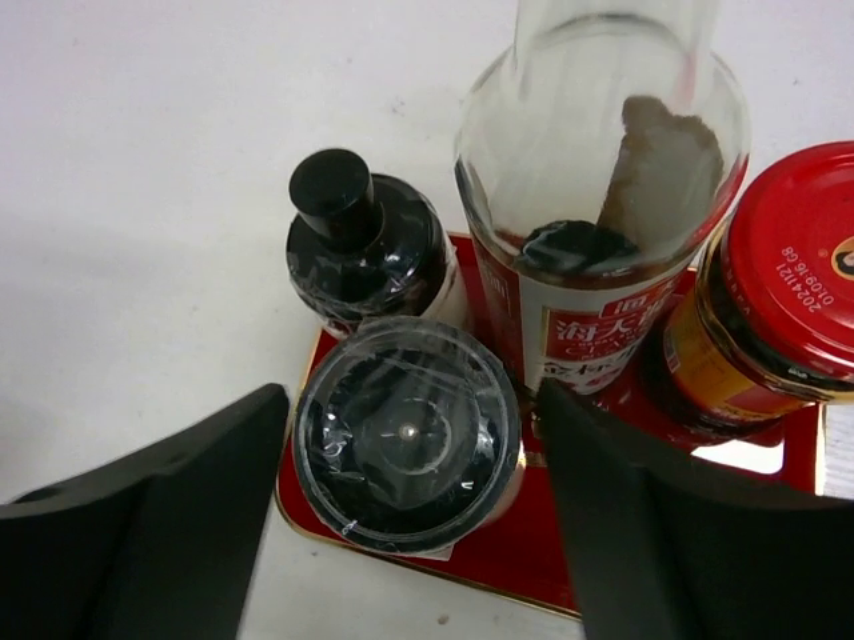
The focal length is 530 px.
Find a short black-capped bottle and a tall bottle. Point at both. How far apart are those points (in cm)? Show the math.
Short black-capped bottle: at (371, 254), depth ≈ 17.4 cm
Tall bottle: at (603, 136), depth ≈ 10.9 cm
Difference in the image plane ≈ 5.8 cm
Depth difference = 17.4 − 10.9 = 6.5 cm
Straight-line distance = √(difference in the image plane² + depth difference²) = √(5.8² + 6.5²) = 8.7 cm
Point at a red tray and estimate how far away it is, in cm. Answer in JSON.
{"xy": [529, 576], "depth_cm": 23.7}
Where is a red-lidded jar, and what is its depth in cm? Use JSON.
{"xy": [754, 347], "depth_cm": 13.9}
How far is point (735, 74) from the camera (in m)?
0.310
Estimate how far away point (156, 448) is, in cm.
9.6
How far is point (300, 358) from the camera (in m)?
0.299
